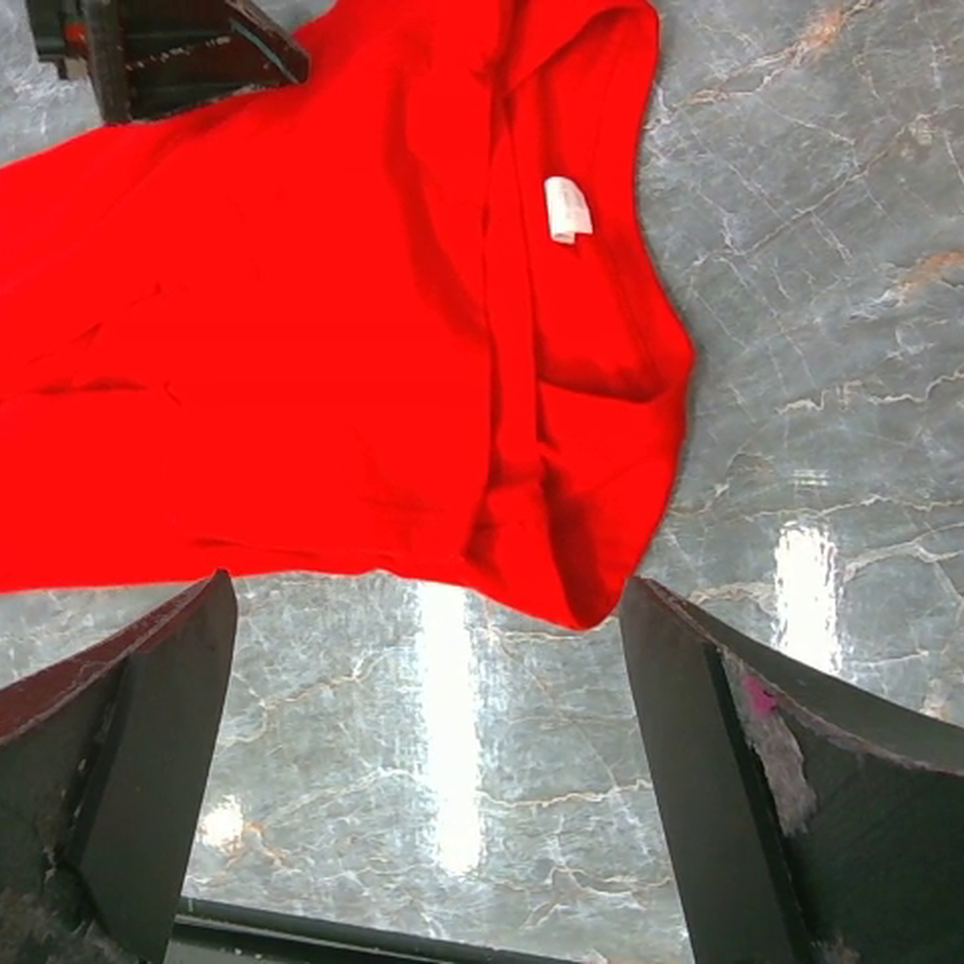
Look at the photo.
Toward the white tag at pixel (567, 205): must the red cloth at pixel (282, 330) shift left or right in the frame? Right
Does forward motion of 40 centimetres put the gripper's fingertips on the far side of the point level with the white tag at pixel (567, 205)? Yes
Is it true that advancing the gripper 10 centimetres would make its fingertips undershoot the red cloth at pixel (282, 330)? Yes
